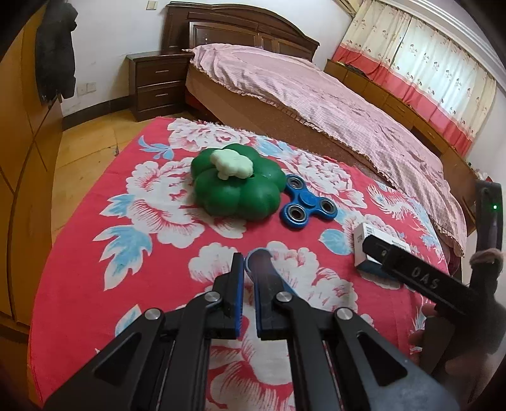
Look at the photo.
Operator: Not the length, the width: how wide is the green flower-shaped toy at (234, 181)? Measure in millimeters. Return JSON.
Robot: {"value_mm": 91}
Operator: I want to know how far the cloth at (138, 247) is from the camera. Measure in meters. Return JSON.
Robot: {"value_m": 0.132}
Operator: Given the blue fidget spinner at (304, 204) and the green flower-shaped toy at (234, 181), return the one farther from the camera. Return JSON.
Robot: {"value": "blue fidget spinner"}
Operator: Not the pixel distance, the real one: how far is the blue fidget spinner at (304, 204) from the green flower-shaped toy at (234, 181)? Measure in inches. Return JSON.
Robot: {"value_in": 3.1}
